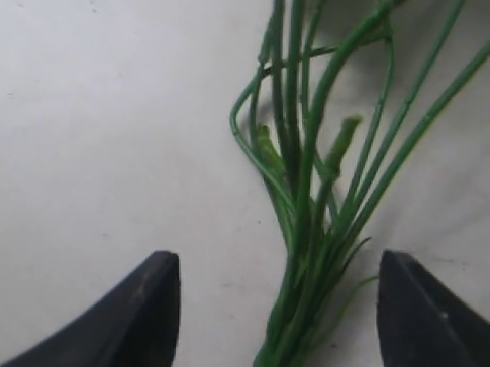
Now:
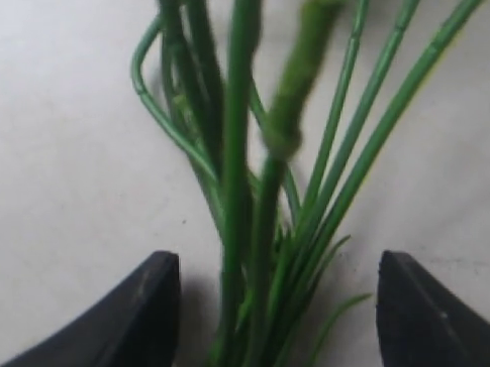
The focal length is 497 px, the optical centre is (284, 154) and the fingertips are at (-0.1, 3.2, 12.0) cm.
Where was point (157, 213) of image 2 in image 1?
[240, 214]
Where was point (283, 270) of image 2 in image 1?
[324, 256]
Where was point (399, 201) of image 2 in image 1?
[409, 214]
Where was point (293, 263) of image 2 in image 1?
[330, 252]
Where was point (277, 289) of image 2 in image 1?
[320, 268]
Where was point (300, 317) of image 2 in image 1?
[334, 287]
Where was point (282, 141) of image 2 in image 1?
[332, 175]
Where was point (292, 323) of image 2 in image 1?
[328, 289]
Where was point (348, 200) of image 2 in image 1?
[368, 212]
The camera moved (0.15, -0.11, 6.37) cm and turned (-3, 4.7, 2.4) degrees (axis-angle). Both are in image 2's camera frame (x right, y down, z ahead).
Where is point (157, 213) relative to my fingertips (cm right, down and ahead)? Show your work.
Same point in image 1: (240, 214)
Lens distortion: small
Without the rotation = (240, 214) rotated by (3, -4.7, -2.4) degrees = (201, 191)
Parallax in x = 201 − 157 = 44 px
Pixels from centre = 201 − 284 = -83 px
Depth = (focal length × move right − pixels from centre × move ahead) ÷ parallax = (497 × 0.15 − (-83) × 6.37) ÷ 44 = (74.55 − (-528.71)) ÷ 44 = 603.26 ÷ 44 = 13.7 cm
Right of the camera = (x − centre x) × depth ÷ focal length = (157 − 284) × 13.7 ÷ 497 = -3.5 cm
Down from the camera = (y − centre y) × depth ÷ focal length = (213 − 154) × 13.7 ÷ 497 = 1.6 cm
Offset = (right, down, depth) − fingertips = (-3.5, 1.6, 13.7) − (-0.1, 3.2, 12.0) = (-3.4, -1.6, 1.7) cm
If I closed now, would that point be between the fingertips? no
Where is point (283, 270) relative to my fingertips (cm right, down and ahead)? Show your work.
Same point in image 1: (324, 256)
Lens distortion: small
Without the rotation = (324, 256) rotated by (3, -4.7, -2.4) degrees = (287, 228)
Parallax in y = 228 − 270 = -42 px
Pixels from centre = 228 − 154 = 74 px
Depth = (focal length × move down − pixels from centre × move ahead) ÷ parallax = (497 × (-0.11) − 74 × 6.37) ÷ (-42) = (-54.67 − 471.38) ÷ (-42) = -526.05 ÷ (-42) = 12.5 cm
Right of the camera = (x − centre x) × depth ÷ focal length = (283 − 284) × 12.5 ÷ 497 = 0.0 cm
Down from the camera = (y − centre y) × depth ÷ focal length = (270 − 154) × 12.5 ÷ 497 = 2.9 cm
Offset = (right, down, depth) − fingertips = (0.0, 2.9, 12.5) − (-0.1, 3.2, 12.0) = (0.1, -0.3, 0.5) cm
If I closed now, would that point be between the fingertips? maybe
